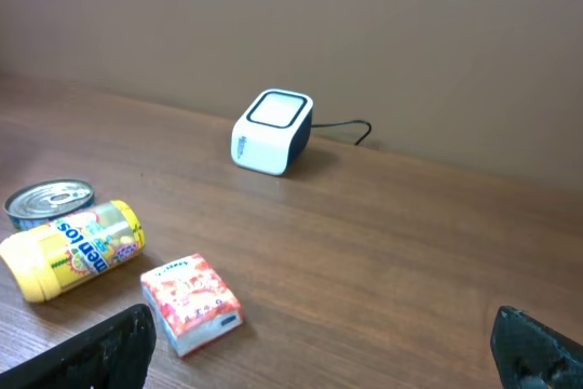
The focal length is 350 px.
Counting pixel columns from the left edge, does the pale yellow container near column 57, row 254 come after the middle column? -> no
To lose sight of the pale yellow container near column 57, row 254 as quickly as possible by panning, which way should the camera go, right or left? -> right
